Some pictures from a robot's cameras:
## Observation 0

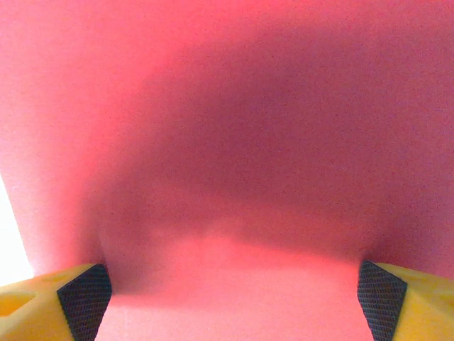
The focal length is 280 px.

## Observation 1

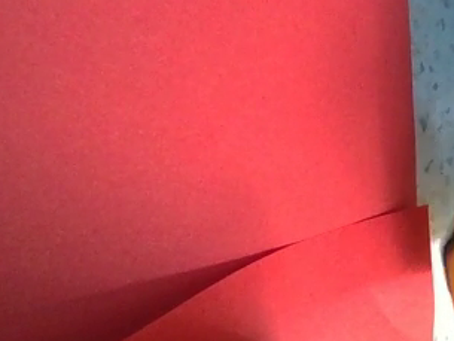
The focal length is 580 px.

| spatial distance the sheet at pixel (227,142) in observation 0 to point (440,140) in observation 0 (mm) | 63 |
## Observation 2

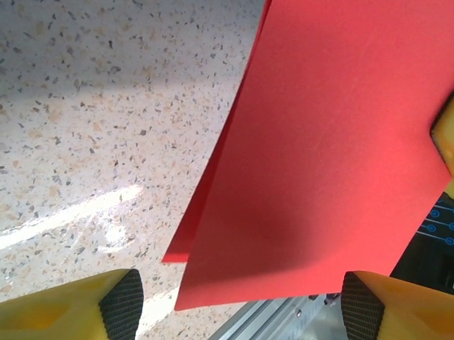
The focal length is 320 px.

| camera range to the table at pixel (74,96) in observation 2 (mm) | 148 |
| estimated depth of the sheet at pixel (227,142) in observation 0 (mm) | 80 |
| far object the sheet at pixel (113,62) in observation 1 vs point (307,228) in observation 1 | point (307,228) in observation 1 |
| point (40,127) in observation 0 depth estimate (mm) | 78 |
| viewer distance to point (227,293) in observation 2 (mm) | 93 |
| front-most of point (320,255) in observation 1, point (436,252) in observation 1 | point (320,255) in observation 1 |
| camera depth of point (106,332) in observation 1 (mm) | 75 |
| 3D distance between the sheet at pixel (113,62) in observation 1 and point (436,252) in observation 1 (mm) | 80 |
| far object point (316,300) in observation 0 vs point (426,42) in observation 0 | point (316,300) in observation 0 |
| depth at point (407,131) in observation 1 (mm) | 111 |
